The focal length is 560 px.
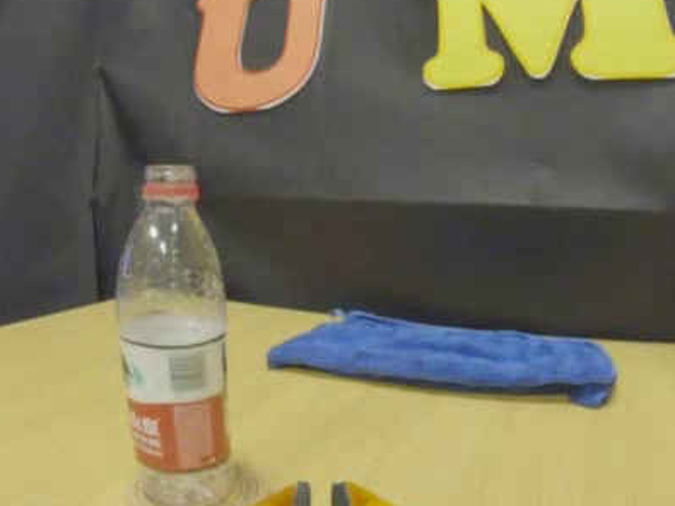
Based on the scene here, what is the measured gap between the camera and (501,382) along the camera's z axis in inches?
18.51

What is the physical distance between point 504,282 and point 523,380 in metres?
0.22

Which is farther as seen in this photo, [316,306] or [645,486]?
[316,306]

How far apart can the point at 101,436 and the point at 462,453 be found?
281mm

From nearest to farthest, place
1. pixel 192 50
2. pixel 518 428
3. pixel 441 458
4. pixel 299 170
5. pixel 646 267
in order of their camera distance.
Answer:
pixel 441 458 < pixel 518 428 < pixel 646 267 < pixel 299 170 < pixel 192 50

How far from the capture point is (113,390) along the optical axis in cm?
48.5

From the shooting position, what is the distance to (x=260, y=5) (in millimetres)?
855

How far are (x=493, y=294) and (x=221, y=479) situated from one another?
18.40 inches

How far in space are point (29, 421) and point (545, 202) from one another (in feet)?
2.00

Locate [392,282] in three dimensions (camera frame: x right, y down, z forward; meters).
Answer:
(0.075, 0.047, 0.742)

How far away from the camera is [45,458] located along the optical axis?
33.8cm

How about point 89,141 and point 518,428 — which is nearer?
point 518,428

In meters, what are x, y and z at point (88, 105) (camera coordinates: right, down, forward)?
(-0.577, -0.388, 1.117)

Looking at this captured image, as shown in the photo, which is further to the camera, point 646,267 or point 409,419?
point 646,267

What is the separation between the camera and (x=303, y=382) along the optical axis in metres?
0.52

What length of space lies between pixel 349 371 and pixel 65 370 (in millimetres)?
312

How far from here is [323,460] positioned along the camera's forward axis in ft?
1.19

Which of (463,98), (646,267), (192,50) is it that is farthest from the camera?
(192,50)

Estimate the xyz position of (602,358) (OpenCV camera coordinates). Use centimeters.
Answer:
(26.9, 12.1, 49.4)

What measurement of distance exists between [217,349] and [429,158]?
19.43 inches

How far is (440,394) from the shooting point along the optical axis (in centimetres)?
48.3

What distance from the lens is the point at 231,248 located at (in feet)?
2.93

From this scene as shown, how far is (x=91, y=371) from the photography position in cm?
53.1
